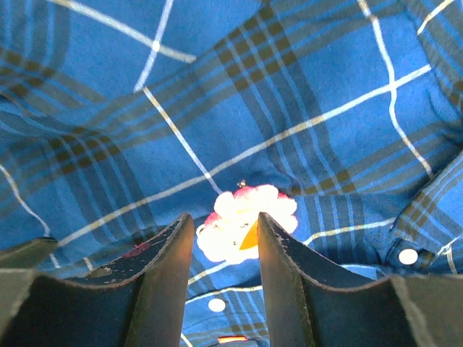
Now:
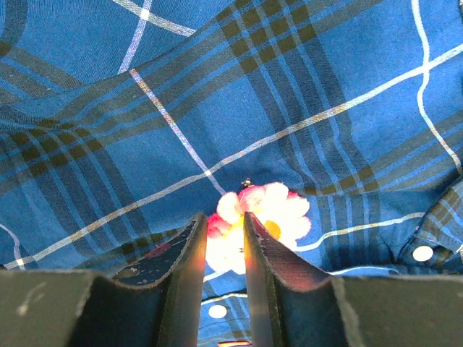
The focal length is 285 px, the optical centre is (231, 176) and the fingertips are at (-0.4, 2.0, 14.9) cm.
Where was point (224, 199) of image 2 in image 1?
[220, 198]
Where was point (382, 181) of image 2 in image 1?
[358, 183]
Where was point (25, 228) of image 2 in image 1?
[55, 217]
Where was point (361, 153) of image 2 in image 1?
[339, 159]
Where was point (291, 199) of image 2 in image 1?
[280, 199]
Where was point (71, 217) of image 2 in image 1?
[92, 209]
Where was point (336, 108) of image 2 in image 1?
[313, 120]
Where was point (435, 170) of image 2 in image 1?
[408, 175]
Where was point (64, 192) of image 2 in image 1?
[87, 188]
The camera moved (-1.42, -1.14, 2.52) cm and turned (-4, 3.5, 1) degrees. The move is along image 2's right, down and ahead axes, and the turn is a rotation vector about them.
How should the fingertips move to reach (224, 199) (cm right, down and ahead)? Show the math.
In image 1: (220, 198)
Lens distortion: small
With the camera's turn undone = (220, 198) rotated by (4, -3.5, -1) degrees = (203, 178)
Disparity in x = 203 − 224 = -21 px
Pixels from centre = 203 − 231 = -28 px
Depth = (focal length × move right − pixels from centre × move ahead) ÷ disparity = (285 × (-1.42) − (-28) × 2.52) ÷ (-21) = (-404.7 − (-70.56)) ÷ (-21) = -334.14 ÷ (-21) = 15.9 cm
Right of the camera = (x − centre x) × depth ÷ focal length = (224 − 231) × 15.9 ÷ 285 = -0.4 cm
Down from the camera = (y − centre y) × depth ÷ focal length = (199 − 176) × 15.9 ÷ 285 = 1.3 cm
Offset = (right, down, depth) − fingertips = (-0.4, 1.3, 15.9) − (-0.4, 2.0, 14.9) = (0.0, -0.7, 1.0) cm
Between the fingers? maybe
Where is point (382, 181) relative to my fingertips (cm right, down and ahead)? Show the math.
In image 1: (358, 183)
Lens distortion: small
With the camera's turn undone = (358, 183) rotated by (4, -3.5, -1) degrees = (338, 161)
Disparity in x = 338 − 382 = -44 px
Pixels from centre = 338 − 231 = 107 px
Depth = (focal length × move right − pixels from centre × move ahead) ÷ disparity = (285 × (-1.42) − 107 × 2.52) ÷ (-44) = (-404.7 − 269.64) ÷ (-44) = -674.34 ÷ (-44) = 15.3 cm
Right of the camera = (x − centre x) × depth ÷ focal length = (382 − 231) × 15.3 ÷ 285 = 8.1 cm
Down from the camera = (y − centre y) × depth ÷ focal length = (181 − 176) × 15.3 ÷ 285 = 0.3 cm
Offset = (right, down, depth) − fingertips = (8.1, 0.3, 15.3) − (-0.4, 2.0, 14.9) = (8.5, -1.7, 0.4) cm
Between the fingers? no
